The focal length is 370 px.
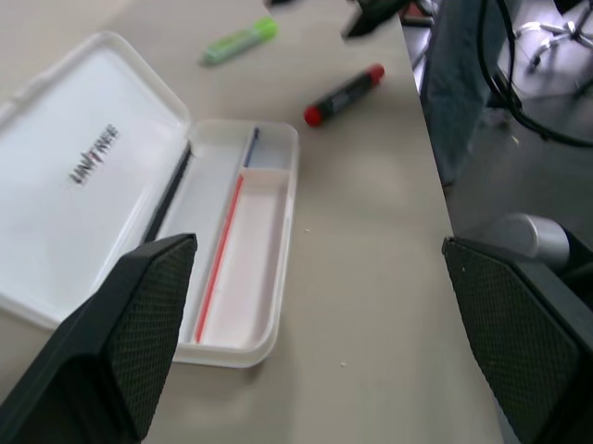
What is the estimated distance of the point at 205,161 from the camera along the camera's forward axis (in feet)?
0.861

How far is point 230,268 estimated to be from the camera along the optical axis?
0.206 meters

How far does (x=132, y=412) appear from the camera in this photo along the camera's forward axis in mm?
63

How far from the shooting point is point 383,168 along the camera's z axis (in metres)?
0.277

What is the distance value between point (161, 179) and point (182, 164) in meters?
0.037

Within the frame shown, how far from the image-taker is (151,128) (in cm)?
21.7

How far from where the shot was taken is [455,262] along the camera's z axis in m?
0.096

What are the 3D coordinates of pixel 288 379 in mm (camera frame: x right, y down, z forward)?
(-3, 73, 170)

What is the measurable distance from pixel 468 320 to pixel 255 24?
412 millimetres

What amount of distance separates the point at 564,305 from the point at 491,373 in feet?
0.078

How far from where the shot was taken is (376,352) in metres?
0.180

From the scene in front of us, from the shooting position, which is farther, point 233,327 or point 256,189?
point 256,189

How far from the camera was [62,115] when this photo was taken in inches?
6.61

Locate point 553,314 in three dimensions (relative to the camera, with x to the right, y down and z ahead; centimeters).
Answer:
(4.5, 1.6, 6.2)

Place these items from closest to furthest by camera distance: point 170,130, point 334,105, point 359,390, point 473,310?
point 473,310 → point 359,390 → point 170,130 → point 334,105

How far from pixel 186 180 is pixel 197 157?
0.025 m

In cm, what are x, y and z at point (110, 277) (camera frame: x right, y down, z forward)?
(-3.6, 1.0, 7.0)

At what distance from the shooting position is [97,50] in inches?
7.55

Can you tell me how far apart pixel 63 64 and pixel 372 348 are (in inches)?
7.95

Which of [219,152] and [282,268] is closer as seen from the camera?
[282,268]

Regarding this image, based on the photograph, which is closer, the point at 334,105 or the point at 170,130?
the point at 170,130

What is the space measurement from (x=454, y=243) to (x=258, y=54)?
1.192ft

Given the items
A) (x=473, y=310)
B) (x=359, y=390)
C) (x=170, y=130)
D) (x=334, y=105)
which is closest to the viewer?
(x=473, y=310)
